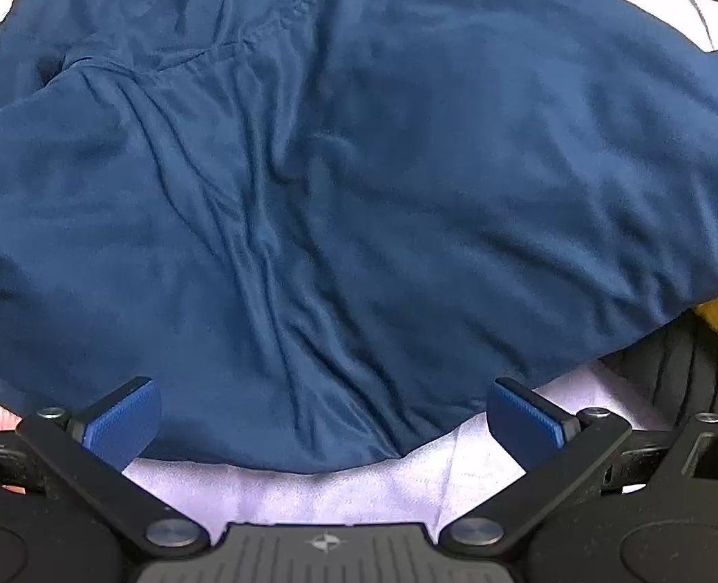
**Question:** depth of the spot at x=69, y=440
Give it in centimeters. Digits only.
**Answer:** 8

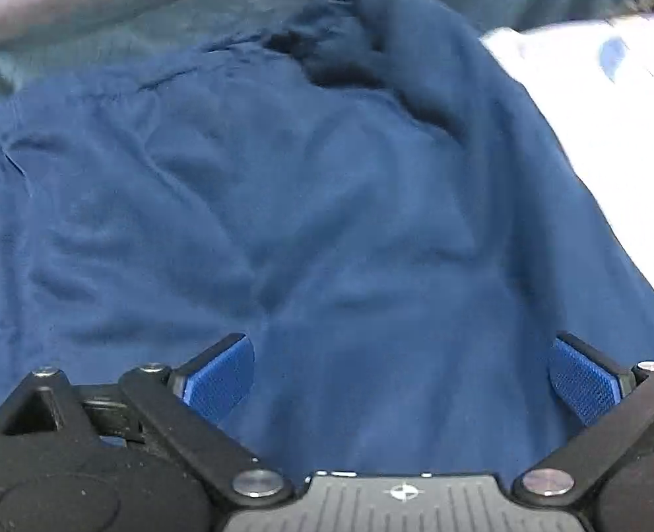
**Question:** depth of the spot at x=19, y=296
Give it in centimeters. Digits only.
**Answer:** 24

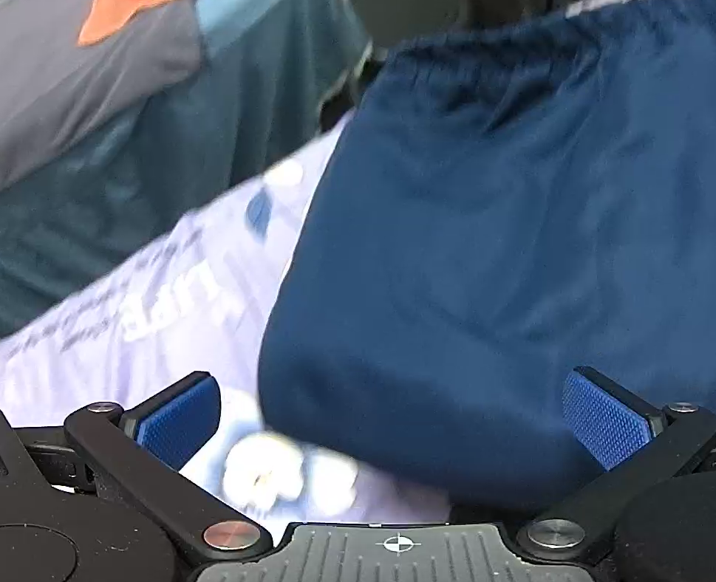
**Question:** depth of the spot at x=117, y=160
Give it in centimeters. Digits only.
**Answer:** 78

